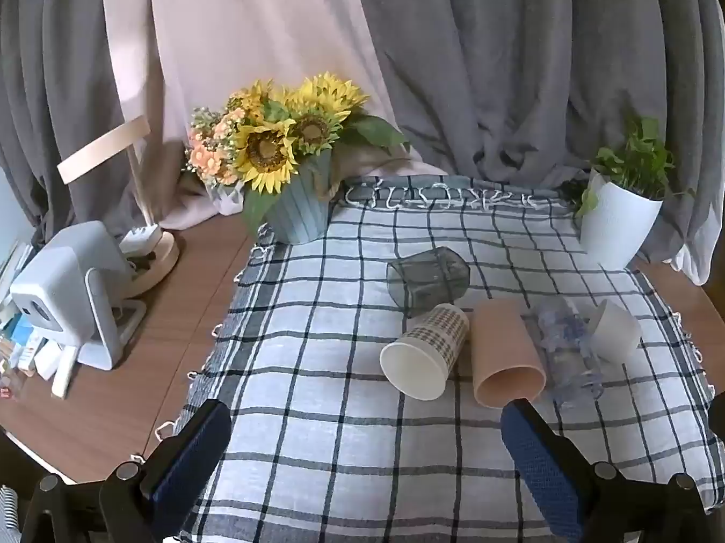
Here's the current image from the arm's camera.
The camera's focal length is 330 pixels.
Q1. Pretend the robot grabs the plain pink cup at <502, 337> and brings it to the checked cloth at <341, 477>. Does the gripper carry it left or right in the frame?
A1. Left.

Q2. Moving the gingham-patterned paper cup at <418, 361> toward the white cup at <615, 332>: is that a move to the left or to the right in this view?
A2. Right.

Q3. Is the measured width of the gingham-patterned paper cup at <418, 361> below 0.1 m? Yes or no?
A3. Yes.

Q4. Which direction, right or left, would a robot push the checked cloth at <341, 477> to get it to the white pot at <615, 228>?
A4. Right.

